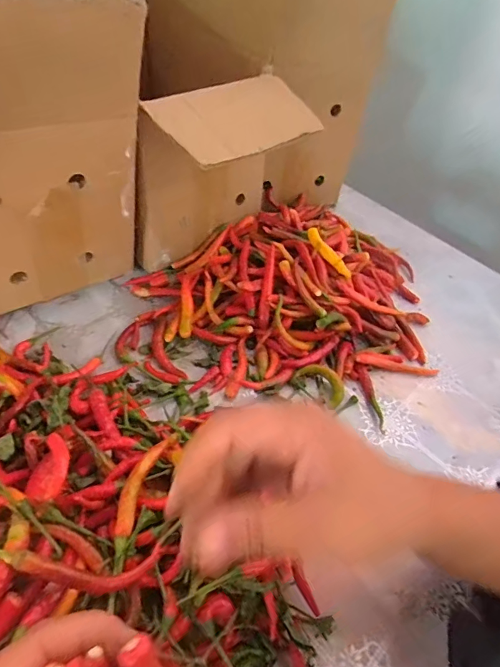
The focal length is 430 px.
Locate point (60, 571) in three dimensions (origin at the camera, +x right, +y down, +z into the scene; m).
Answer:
(-0.097, 0.121, 0.222)

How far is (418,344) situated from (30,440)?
0.349 m

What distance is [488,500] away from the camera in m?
0.246

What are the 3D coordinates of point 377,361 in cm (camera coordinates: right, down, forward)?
(11.9, 2.6, 40.7)

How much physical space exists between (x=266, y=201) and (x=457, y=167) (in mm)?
482

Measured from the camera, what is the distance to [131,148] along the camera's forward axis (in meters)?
0.333

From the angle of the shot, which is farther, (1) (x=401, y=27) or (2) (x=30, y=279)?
(1) (x=401, y=27)

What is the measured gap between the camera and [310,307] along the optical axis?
396 mm

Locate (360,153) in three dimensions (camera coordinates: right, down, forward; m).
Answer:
(0.290, -0.473, 1.133)

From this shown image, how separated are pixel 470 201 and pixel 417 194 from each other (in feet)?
0.637

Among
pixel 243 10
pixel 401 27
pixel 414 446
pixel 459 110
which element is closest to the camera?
pixel 414 446

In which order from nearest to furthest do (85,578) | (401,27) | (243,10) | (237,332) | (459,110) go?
1. (85,578)
2. (237,332)
3. (243,10)
4. (459,110)
5. (401,27)

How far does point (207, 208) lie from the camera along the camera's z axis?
18.23 inches

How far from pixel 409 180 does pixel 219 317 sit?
79.9cm

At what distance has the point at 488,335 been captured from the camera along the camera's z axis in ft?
1.538

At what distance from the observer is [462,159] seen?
80.1 centimetres

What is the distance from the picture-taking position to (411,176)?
99.9 cm

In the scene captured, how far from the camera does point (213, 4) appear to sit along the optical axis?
520mm

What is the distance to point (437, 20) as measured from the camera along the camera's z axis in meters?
0.753

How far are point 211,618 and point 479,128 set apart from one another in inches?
30.81

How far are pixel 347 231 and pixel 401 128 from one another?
1.929ft

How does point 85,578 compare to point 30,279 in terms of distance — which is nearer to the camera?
point 85,578

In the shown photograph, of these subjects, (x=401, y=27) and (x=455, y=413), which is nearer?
(x=455, y=413)
